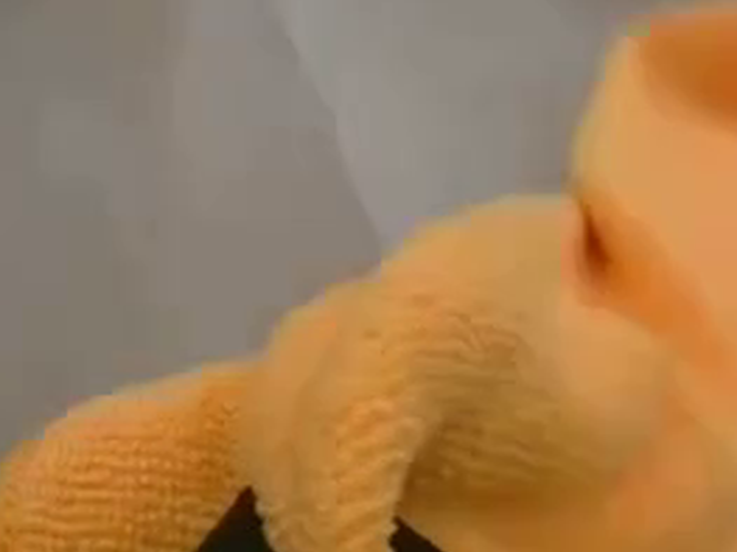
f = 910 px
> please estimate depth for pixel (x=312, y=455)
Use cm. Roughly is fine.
~9 cm
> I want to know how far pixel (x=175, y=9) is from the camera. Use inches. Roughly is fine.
~15 in
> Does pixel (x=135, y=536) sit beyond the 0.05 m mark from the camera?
Yes
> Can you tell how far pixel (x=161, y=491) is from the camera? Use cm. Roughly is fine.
~10 cm
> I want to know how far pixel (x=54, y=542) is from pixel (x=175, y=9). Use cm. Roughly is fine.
~31 cm
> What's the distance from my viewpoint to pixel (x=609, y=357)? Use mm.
~134 mm
